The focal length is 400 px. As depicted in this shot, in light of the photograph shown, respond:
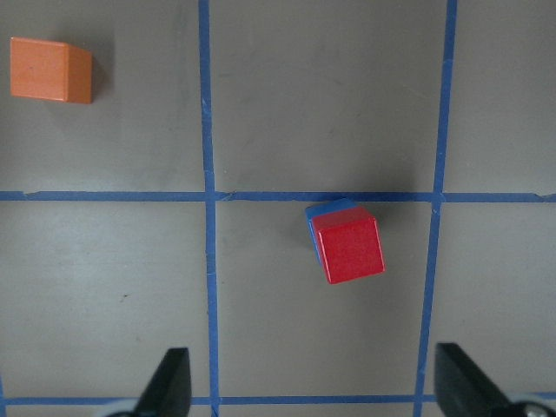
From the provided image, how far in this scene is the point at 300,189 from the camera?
41.9cm

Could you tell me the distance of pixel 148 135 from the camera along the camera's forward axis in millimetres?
404

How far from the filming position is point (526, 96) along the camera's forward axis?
405 mm

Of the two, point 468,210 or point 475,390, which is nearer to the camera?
point 475,390

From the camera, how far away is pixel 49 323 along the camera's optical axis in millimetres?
442

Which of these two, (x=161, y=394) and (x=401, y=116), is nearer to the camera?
(x=161, y=394)

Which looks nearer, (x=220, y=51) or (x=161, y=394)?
(x=161, y=394)

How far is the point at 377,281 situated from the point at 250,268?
139mm

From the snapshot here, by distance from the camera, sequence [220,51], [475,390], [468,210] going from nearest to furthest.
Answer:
[475,390], [220,51], [468,210]

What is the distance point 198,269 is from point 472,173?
1.001ft

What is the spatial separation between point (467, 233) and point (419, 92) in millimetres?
158

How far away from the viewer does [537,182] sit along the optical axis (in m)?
0.423

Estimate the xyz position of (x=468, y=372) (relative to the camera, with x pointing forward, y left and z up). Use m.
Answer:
(0.122, -0.057, -0.049)

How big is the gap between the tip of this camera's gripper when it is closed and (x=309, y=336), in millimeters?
306

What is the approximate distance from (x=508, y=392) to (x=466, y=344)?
8.6cm

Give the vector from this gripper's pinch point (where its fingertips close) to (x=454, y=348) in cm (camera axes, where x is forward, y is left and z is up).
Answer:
(-2.3, -4.8, 1.0)

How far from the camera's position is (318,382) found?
46.5 centimetres

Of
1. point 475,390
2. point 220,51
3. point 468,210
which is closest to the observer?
point 475,390

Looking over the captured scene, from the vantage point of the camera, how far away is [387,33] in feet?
1.278

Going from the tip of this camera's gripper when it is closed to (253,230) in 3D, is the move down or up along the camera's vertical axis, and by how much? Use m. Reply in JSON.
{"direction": "up", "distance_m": 0.034}

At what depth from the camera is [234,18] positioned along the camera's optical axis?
1.258ft

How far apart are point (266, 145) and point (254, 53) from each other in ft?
0.291

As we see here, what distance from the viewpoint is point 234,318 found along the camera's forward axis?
0.446m

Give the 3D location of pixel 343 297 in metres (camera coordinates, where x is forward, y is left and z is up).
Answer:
(0.445, -0.070, -0.098)

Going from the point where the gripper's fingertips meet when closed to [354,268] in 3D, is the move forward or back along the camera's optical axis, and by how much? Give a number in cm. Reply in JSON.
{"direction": "forward", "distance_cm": 17.5}

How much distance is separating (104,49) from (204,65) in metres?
0.096

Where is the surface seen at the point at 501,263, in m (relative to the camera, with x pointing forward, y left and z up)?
(0.441, -0.243, -0.060)
